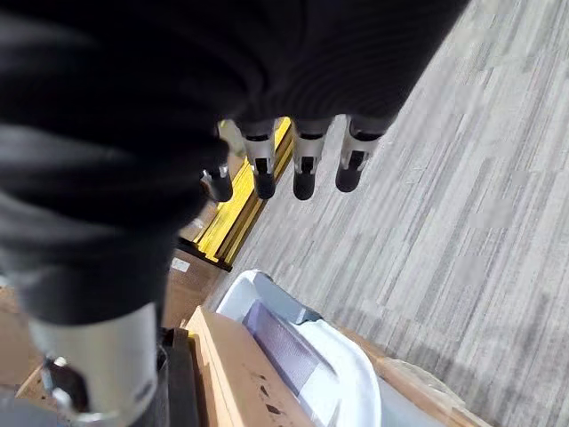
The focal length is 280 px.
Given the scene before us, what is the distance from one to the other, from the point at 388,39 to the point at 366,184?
1025 millimetres

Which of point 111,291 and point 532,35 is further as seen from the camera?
point 532,35

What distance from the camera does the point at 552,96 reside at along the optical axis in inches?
25.66

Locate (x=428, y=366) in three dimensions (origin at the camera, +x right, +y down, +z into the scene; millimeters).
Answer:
(335, 300, 599)

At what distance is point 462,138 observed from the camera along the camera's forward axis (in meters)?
0.80

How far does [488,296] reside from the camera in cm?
56.8

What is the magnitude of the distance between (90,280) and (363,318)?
824mm

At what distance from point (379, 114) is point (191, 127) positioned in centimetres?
7.1

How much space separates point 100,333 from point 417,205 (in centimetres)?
88.4

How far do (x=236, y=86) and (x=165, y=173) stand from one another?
27mm

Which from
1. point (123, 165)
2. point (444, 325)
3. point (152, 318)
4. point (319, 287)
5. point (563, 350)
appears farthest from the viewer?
point (319, 287)

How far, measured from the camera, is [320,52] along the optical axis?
0.242ft

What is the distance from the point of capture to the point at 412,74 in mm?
85

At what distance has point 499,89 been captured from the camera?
0.78m

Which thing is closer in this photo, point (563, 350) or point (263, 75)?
point (263, 75)

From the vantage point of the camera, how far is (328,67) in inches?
3.10

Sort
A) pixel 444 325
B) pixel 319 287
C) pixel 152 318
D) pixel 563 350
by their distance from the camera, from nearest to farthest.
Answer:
pixel 152 318 → pixel 563 350 → pixel 444 325 → pixel 319 287

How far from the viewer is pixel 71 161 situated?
5.8 centimetres

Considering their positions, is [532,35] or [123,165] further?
[532,35]

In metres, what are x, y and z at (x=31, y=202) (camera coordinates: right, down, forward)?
(-0.062, -0.006, 0.073)

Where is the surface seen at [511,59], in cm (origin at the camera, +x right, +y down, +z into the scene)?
(68.9, -47.8, 79.4)

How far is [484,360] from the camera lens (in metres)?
0.52

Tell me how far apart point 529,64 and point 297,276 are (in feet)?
3.08
